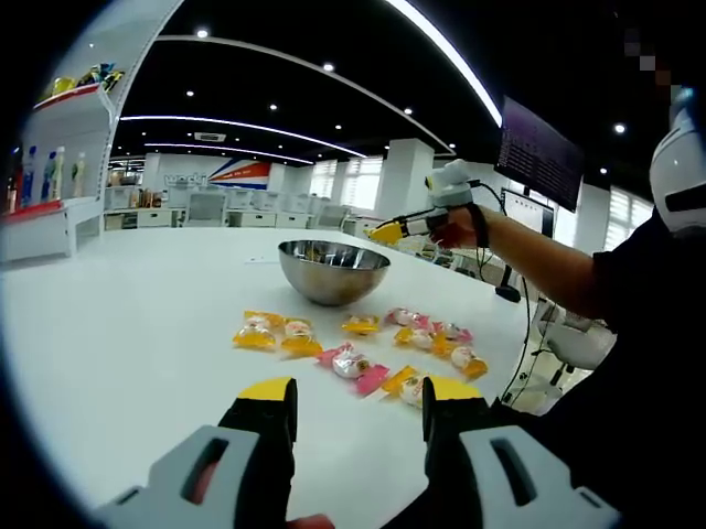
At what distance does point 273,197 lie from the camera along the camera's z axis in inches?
95.01

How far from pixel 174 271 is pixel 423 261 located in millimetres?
897

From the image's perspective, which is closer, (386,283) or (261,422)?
(261,422)

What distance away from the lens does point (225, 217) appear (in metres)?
2.07

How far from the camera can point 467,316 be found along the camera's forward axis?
1.479ft

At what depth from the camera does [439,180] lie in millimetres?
345

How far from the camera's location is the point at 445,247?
390 millimetres

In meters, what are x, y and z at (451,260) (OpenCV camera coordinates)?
(1.078, -0.093, 2.603)

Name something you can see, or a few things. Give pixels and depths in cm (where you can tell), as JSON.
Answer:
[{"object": "bowl", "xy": [332, 273], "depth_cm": 32.3}, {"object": "white table", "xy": [134, 320]}, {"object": "scattered marshmallows", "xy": [353, 362], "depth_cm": 23.3}]

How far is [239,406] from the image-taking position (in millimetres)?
70

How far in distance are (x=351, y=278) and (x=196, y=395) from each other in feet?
0.82

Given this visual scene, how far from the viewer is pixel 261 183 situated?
241.38 inches

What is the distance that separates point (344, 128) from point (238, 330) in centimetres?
534.3

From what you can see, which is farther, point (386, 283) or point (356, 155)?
point (356, 155)

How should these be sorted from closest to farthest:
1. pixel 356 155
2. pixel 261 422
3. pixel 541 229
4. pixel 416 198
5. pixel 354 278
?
pixel 261 422
pixel 354 278
pixel 541 229
pixel 416 198
pixel 356 155

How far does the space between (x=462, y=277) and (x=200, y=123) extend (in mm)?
6469

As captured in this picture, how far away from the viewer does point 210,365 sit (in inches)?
7.60

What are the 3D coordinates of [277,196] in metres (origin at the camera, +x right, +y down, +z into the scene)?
(-0.940, -0.815, 2.443)
